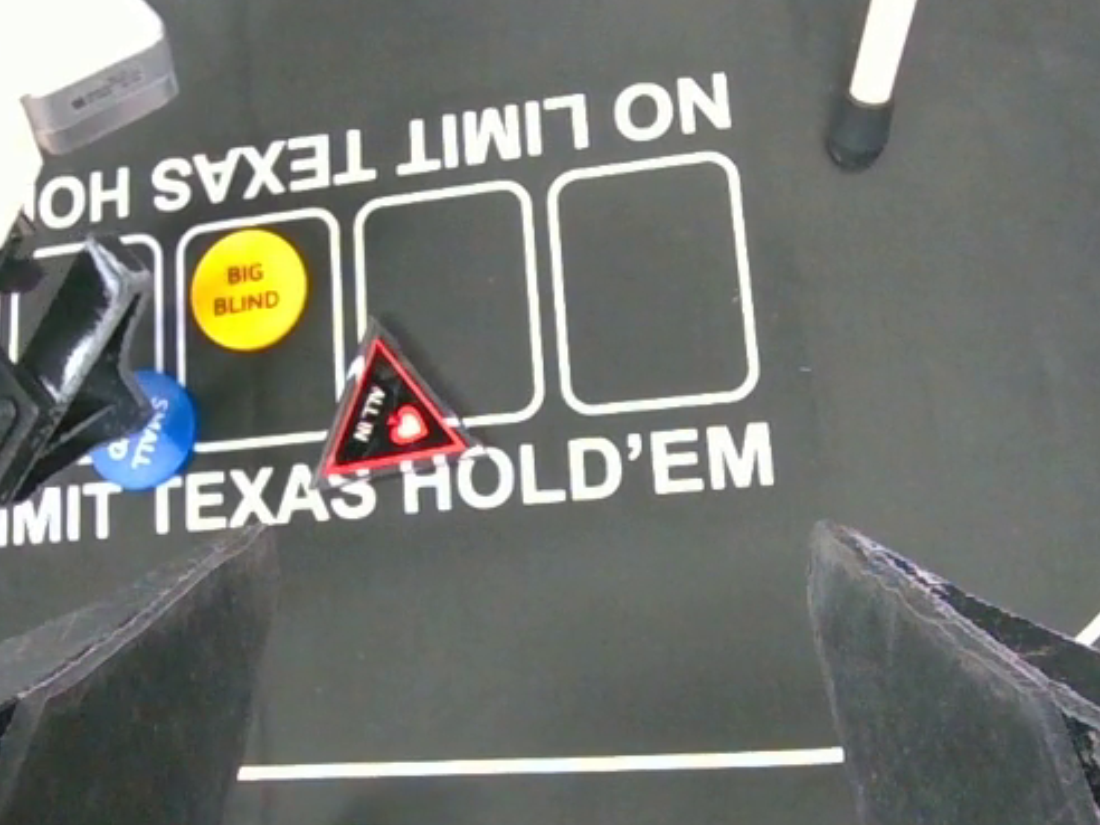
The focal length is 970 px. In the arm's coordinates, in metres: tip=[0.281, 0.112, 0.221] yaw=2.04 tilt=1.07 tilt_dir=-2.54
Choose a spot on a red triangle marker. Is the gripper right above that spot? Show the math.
Red triangle marker: pixel (392, 428)
Where the gripper would land: (671, 639)
Offset right in the image ≈ -0.101 m
Offset up in the image ≈ 0.078 m
Image right, in the arm's axes = (cos(yaw), sin(yaw)) = (cos(2.04), sin(2.04)) = (-0.452, 0.892)
Image up, in the arm's axes = (-sin(yaw), cos(yaw)) = (-0.892, -0.452)
Move = offset right * image right + offset up * image up = -0.101 * (-0.452, 0.892) + 0.078 * (-0.892, -0.452) = (-0.024, -0.125) m
Goal = tip + move = (0.281, 0.112) + (-0.024, -0.125) = (0.257, -0.013) m
Distance to move = sqrt((-0.024)^2 + (-0.125)^2) = 0.127 m
Lined up (within 0.02 m)? 0.127 >= 0.02, so no
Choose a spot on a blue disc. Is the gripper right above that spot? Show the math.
Blue disc: pixel (135, 461)
Where the gripper would land: (671, 639)
Offset right in the image ≈ -0.211 m
Offset up in the image ≈ 0.070 m
Image right, in the arm's axes = (cos(yaw), sin(yaw)) = (cos(2.04), sin(2.04)) = (-0.452, 0.892)
Image up, in the arm's axes = (-sin(yaw), cos(yaw)) = (-0.892, -0.452)
Move = offset right * image right + offset up * image up = -0.211 * (-0.452, 0.892) + 0.070 * (-0.892, -0.452) = (0.033, -0.220) m
Goal = tip + move = (0.281, 0.112) + (0.033, -0.220) = (0.314, -0.108) m
Distance to move = sqrt(0.033^2 + (-0.220)^2) = 0.222 m
Lined up (within 0.02 m)? 0.222 >= 0.02, so no
